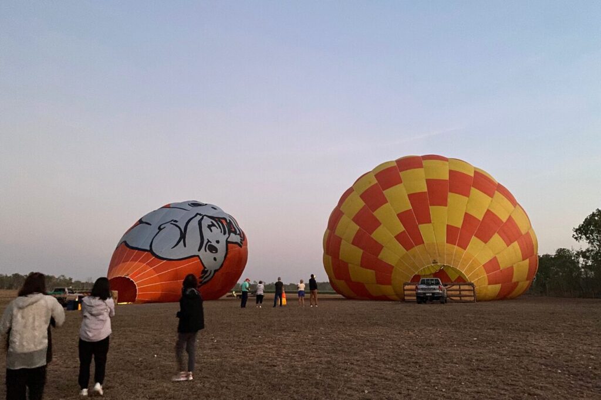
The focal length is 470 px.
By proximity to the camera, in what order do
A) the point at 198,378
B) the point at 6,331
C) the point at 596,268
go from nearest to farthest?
the point at 6,331, the point at 198,378, the point at 596,268

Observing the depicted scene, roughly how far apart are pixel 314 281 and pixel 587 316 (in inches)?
400

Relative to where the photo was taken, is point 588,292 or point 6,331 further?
point 588,292

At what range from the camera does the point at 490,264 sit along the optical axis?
737 inches

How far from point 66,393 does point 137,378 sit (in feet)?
3.32

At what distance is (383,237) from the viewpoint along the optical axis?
19250mm

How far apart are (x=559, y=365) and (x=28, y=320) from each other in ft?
22.6

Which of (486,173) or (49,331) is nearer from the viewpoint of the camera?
(49,331)

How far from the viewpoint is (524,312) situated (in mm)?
14969

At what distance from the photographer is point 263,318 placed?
14664mm

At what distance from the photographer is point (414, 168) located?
20906 millimetres

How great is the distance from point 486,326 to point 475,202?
31.1ft

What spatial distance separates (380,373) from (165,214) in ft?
58.1

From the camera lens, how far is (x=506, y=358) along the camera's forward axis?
24.1 ft

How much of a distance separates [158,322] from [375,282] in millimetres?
9808

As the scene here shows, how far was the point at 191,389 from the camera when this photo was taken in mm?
5797

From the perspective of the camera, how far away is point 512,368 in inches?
263

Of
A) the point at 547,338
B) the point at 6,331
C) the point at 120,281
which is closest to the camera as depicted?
the point at 6,331

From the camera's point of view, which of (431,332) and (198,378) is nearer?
(198,378)

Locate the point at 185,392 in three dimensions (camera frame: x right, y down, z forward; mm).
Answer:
(-1399, 2338, 5660)

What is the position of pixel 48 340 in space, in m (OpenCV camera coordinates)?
(-2.51, 1.40, 4.65)

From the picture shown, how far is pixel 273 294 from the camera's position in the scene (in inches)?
1688

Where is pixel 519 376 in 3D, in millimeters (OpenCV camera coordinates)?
(2904, 2337, 6184)
